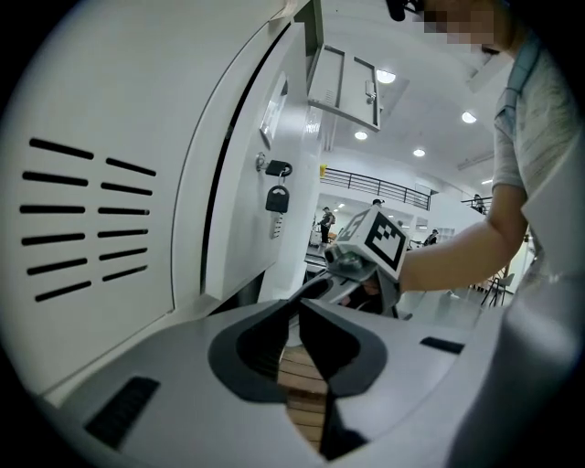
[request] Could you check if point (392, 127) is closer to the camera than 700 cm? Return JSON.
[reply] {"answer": true}
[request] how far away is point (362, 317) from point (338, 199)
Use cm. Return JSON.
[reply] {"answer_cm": 561.7}
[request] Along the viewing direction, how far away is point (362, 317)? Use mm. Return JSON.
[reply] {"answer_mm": 69}
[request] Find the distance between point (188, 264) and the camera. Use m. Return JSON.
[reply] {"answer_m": 0.096}
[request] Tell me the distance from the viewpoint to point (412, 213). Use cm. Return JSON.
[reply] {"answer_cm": 463.9}
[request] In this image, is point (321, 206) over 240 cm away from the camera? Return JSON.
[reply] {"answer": true}
